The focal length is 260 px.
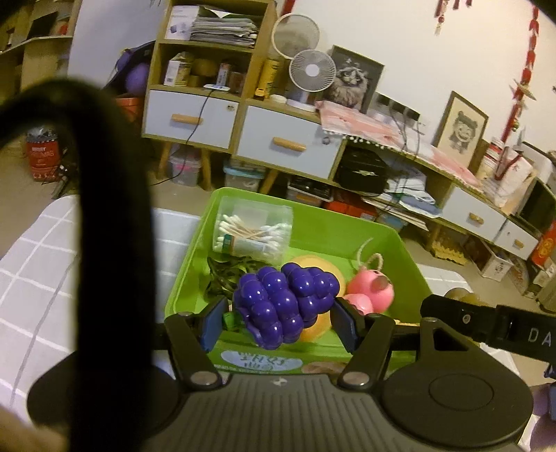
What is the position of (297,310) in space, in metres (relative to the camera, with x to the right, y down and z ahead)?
(0.009, 0.034, 0.125)

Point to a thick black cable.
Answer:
[115,243]

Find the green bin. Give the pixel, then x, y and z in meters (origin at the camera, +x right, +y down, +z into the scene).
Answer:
(400,243), at (0.160, 0.003, 0.317)

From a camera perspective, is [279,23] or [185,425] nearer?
[185,425]

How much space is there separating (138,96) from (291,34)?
0.672m

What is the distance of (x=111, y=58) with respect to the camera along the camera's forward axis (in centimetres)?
84.8

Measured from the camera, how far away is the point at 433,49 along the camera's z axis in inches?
31.49

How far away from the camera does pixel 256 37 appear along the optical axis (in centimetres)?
65.8

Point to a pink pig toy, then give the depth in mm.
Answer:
(372, 289), 255 mm

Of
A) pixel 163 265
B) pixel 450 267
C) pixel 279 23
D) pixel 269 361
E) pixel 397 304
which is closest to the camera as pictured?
pixel 269 361

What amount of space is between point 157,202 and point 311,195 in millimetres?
597

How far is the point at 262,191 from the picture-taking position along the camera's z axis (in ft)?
3.449

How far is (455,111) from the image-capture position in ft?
3.142

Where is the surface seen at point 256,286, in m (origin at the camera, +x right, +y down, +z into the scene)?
(-0.011, 0.022, 0.127)

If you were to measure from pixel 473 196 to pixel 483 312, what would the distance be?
1171mm

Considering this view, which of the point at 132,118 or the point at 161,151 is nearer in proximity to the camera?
the point at 132,118

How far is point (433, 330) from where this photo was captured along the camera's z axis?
8.3 cm

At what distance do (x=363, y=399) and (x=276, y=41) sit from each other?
1.163m

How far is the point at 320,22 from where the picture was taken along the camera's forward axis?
788mm

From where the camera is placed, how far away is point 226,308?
13.6 centimetres
